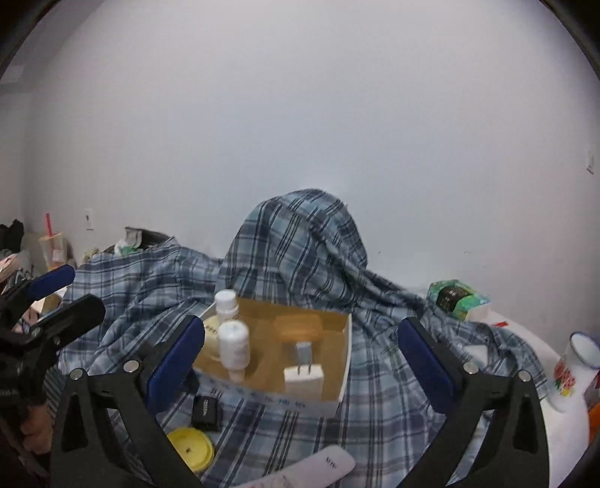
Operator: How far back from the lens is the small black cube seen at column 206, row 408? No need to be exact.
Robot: It's 20 centimeters away.
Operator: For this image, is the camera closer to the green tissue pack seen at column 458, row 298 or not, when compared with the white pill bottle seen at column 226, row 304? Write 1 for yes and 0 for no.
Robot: 0
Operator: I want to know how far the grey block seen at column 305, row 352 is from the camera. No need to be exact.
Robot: Estimated at 27 centimeters.
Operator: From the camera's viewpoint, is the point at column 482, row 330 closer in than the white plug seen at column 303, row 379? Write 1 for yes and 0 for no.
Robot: 0
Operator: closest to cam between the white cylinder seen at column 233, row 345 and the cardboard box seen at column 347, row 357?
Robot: That would be the white cylinder.
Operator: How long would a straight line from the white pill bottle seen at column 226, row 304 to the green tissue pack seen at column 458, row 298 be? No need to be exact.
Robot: Close to 44 centimeters.
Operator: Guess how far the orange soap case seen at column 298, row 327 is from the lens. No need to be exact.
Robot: 28 centimeters.
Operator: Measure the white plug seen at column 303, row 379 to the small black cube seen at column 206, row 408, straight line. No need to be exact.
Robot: About 12 centimeters.
